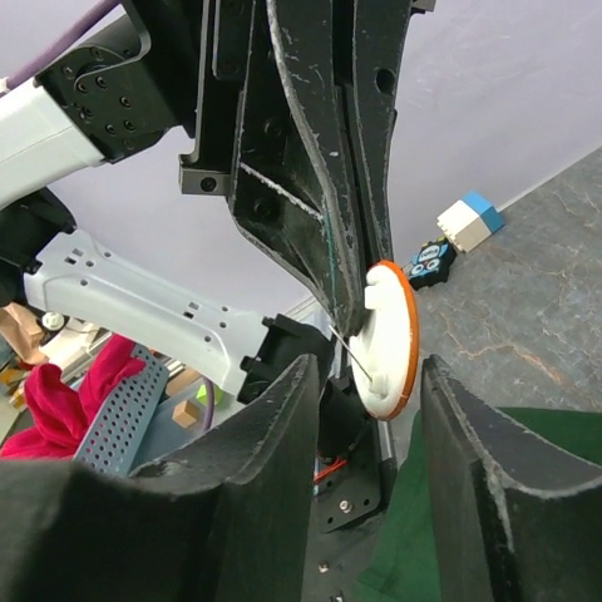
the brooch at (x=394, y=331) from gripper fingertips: 1.5 centimeters
